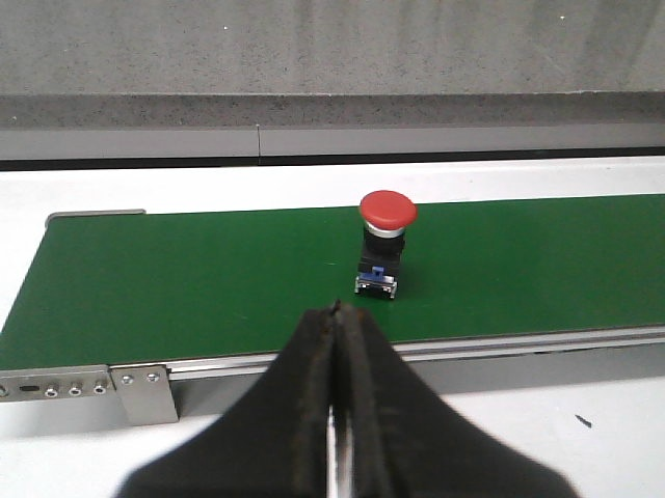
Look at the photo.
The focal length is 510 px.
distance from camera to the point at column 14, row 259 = 477 millimetres
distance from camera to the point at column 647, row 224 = 455 millimetres
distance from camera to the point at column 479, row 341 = 355 millimetres
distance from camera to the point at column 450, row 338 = 352 millimetres
